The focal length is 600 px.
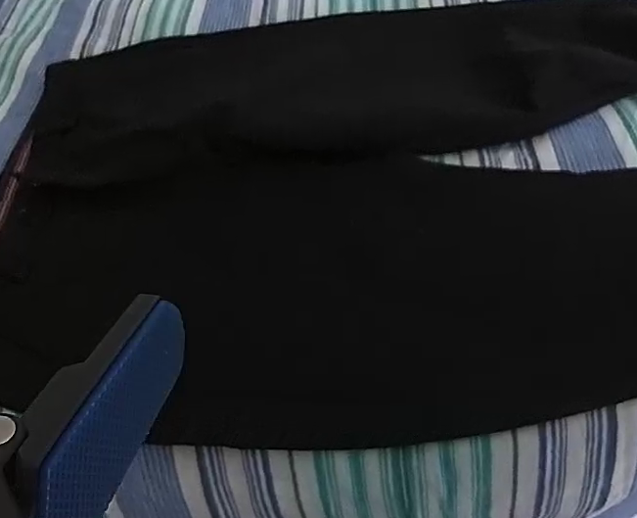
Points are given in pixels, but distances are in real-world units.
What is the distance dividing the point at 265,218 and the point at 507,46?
0.27 meters

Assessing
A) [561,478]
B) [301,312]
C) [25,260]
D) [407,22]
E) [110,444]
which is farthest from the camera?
[407,22]

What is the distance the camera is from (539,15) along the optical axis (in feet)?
1.69

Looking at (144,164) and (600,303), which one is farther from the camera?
(144,164)

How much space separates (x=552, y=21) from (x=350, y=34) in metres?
0.20

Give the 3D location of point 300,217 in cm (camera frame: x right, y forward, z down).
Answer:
(-1.2, 41.9, -2.8)

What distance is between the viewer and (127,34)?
0.58 m

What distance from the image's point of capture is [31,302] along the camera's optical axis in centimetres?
40.8

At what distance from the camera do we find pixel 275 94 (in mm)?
491

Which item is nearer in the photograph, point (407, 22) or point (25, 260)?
point (25, 260)

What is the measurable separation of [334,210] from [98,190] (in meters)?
0.20

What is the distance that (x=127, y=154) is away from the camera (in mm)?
471

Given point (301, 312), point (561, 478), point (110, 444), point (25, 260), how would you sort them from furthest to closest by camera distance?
point (25, 260)
point (301, 312)
point (561, 478)
point (110, 444)

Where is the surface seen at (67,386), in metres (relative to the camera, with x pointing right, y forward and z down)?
(-0.041, 0.091, 0.022)

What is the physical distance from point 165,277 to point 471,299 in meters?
0.20

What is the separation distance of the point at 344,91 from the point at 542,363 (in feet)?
0.92

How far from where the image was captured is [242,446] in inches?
13.25

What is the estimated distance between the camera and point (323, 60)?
52.4cm

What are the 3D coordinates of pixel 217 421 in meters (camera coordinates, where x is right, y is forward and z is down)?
(-0.061, 0.344, 0.096)

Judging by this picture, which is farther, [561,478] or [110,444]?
[561,478]

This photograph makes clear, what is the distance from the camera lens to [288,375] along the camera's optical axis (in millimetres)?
352

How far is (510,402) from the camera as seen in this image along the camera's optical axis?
0.32m

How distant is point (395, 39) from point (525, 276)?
0.28 metres
